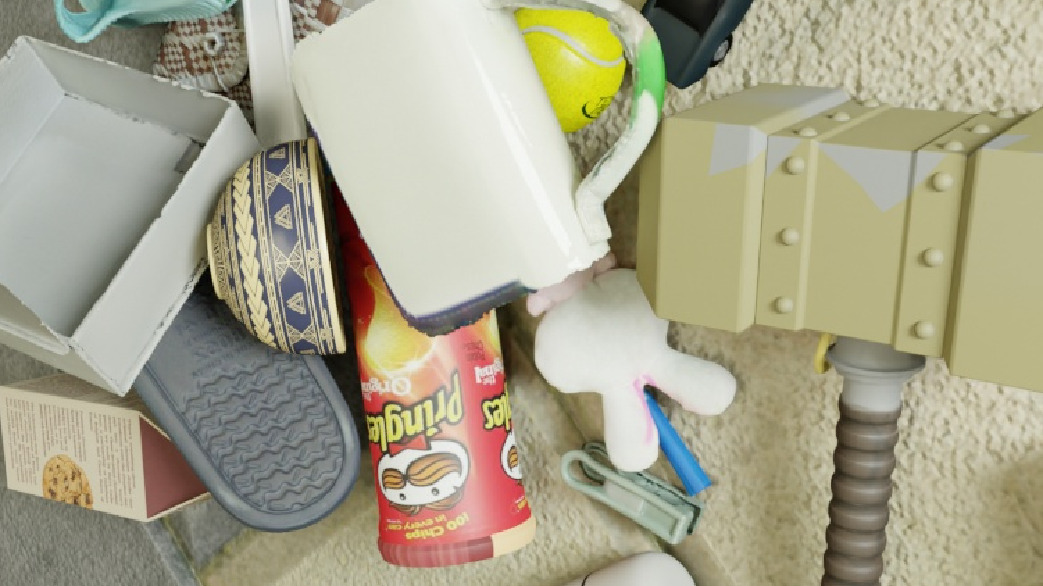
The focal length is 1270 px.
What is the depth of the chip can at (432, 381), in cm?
68.3
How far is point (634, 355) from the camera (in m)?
0.61
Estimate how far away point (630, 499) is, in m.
0.65
